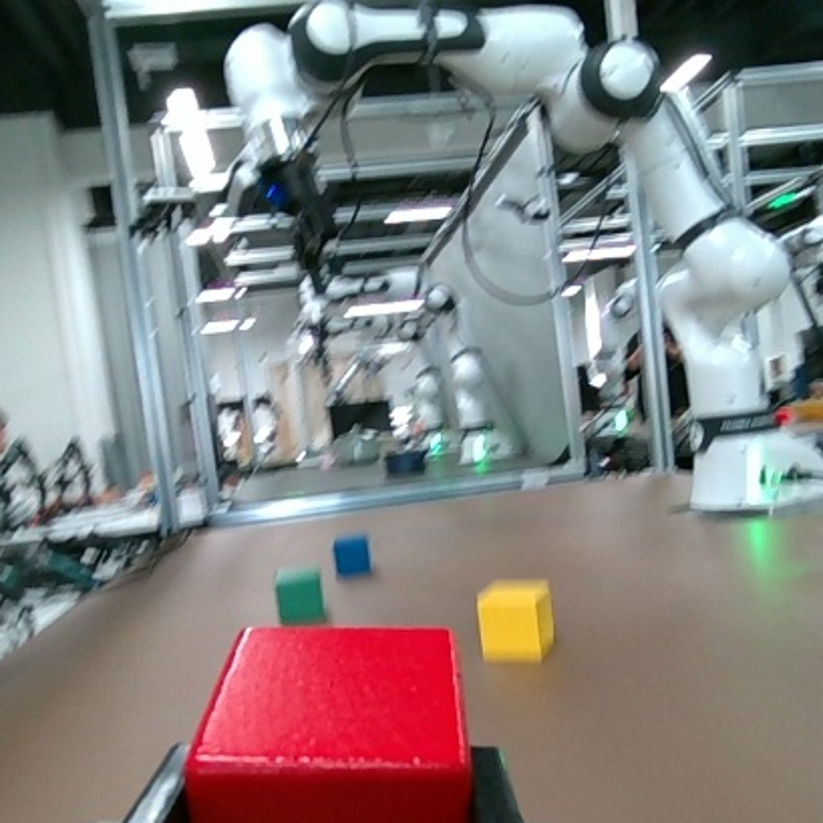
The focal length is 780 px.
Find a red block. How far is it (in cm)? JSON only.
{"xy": [328, 759], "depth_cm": 13.1}
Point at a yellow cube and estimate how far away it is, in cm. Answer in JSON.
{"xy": [518, 622], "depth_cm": 62.2}
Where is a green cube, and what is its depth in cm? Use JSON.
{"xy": [298, 584], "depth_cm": 82.5}
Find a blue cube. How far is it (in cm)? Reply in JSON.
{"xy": [351, 552], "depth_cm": 106.7}
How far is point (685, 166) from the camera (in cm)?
108.0
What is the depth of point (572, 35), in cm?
107.4
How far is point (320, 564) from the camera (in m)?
1.173
